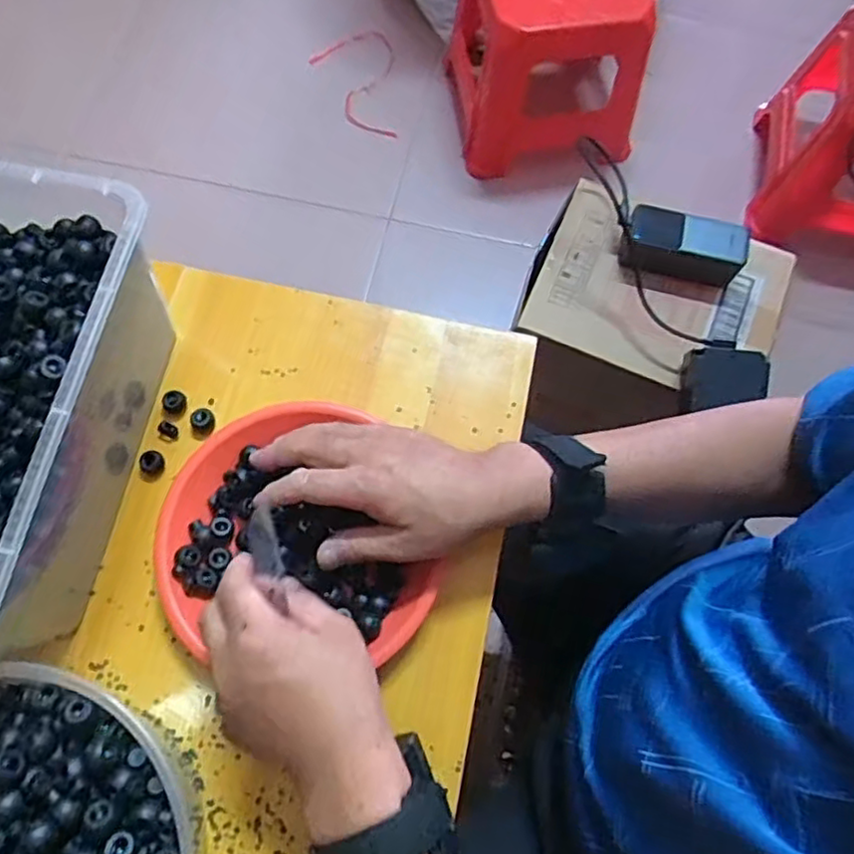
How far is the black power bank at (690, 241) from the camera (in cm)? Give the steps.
Opposite edges: (630, 229), (748, 254)
Actual size ≈ 13.7 cm
Size in the image = √((748 - 630)² + (254 - 229)²) = 121 px
Focal length ≈ 660 px
Depth = focal length · actual size / size in the image = 660 · 13.7 / 121 = 74.7 cm
